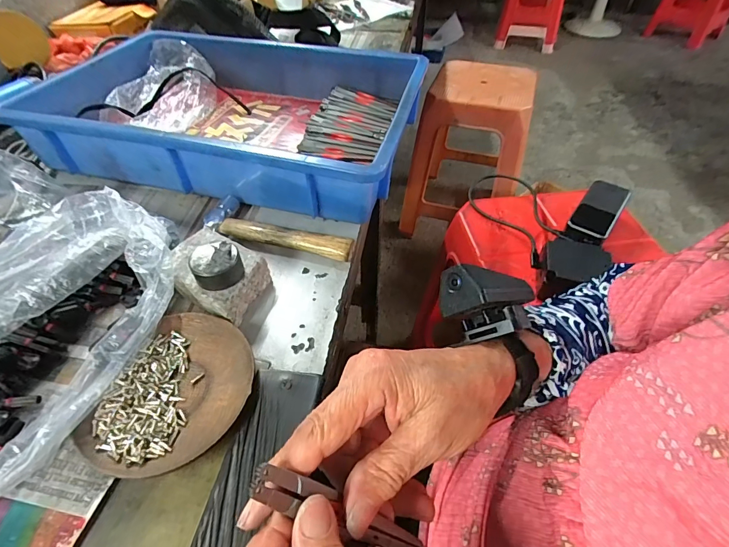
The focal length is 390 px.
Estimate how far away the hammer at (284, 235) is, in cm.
38.4
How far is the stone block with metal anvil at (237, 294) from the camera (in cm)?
32.7
